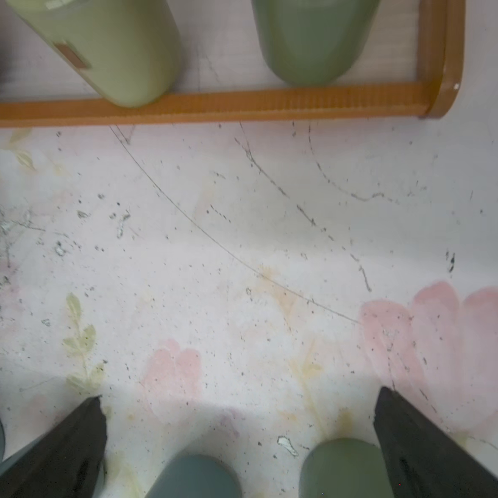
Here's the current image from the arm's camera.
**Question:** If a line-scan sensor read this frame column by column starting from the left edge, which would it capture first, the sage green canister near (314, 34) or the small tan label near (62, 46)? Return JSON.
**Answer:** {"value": "the small tan label"}

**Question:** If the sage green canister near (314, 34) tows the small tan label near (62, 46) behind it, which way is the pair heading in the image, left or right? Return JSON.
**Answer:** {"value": "right"}

